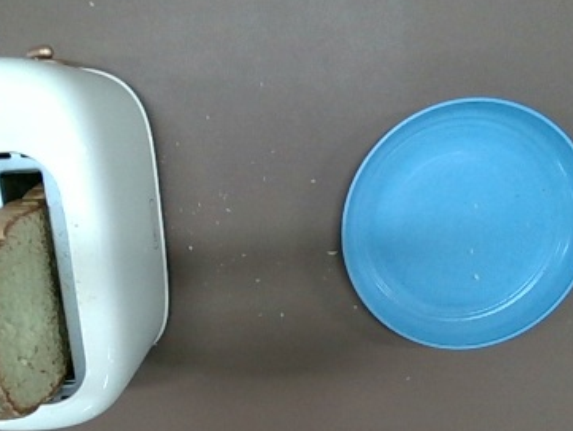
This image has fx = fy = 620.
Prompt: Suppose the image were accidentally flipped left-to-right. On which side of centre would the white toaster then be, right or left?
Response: right

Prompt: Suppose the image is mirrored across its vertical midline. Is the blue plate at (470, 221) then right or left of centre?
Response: left

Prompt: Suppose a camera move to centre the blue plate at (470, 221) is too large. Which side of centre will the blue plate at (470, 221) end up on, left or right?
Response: left

